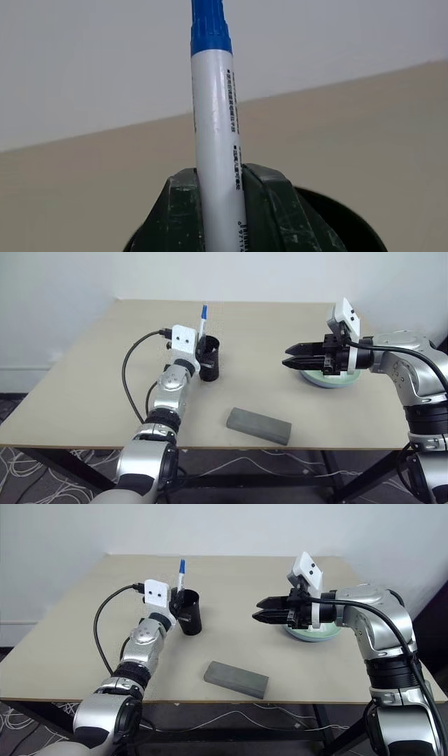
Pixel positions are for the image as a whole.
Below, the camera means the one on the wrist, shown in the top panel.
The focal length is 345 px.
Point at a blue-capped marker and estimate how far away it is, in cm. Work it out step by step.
Location: (213, 130)
Opposite edges: (196, 157), (240, 154)
Apparent span = √((240 - 196)² + (157 - 154)²) = 44 px
Real span ≈ 1.2 cm
Distance from the camera = focal length · real span / apparent span = 345 · 1.2 / 44 = 9.4 cm
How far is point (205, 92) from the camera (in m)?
0.101
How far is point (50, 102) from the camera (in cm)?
54.8
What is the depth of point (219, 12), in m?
0.110
